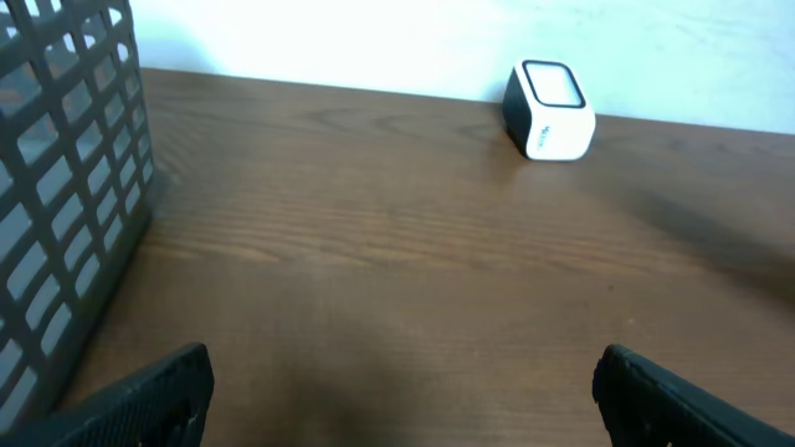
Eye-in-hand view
[request] how far is the white barcode scanner at 548,112 away from the gripper tips
Answer in mm. Tell me briefly.
[reply] About 437mm.
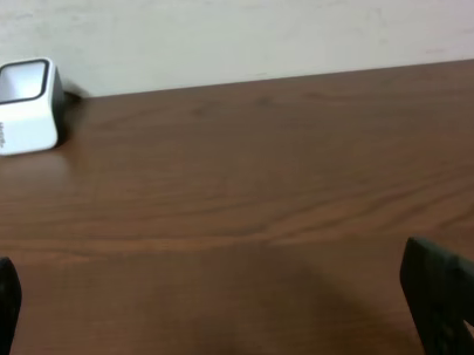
[request] how far is the small white box scanner at 26,99 away from the gripper tips
Answer in mm. Tell me briefly.
[reply] About 436mm.
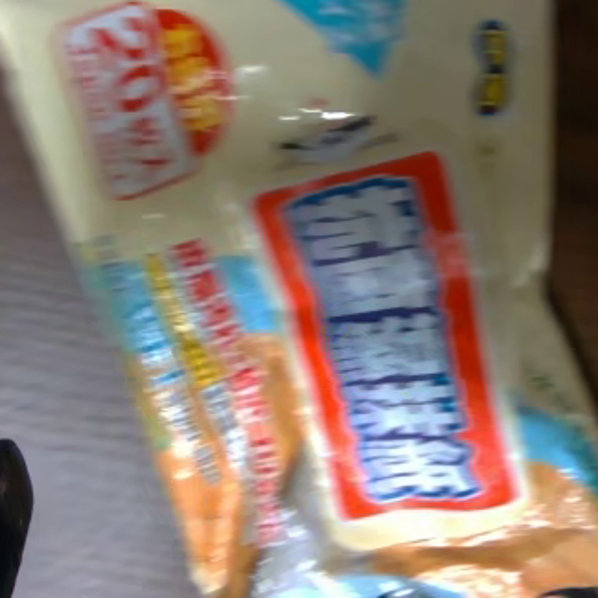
[request] how far is the packet at 278,91 away from the gripper tips
Answer in mm. Tell me briefly.
[reply] About 83mm.
